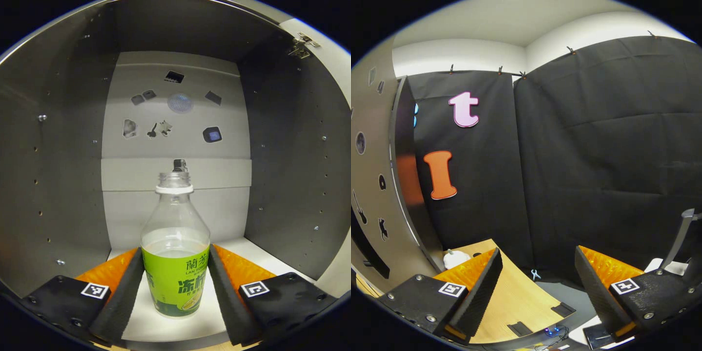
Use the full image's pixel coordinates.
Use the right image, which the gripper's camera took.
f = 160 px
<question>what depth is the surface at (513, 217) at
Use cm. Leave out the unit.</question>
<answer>113.9</answer>
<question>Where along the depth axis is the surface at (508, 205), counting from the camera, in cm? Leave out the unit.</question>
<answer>111.5</answer>
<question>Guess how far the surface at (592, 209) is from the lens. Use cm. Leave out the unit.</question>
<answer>69.3</answer>
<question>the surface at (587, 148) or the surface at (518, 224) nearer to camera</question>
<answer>surface at (587, 148)</answer>
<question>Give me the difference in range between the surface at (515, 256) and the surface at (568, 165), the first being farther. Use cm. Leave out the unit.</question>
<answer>35.9</answer>
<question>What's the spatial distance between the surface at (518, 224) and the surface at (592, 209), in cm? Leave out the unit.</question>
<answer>66.1</answer>
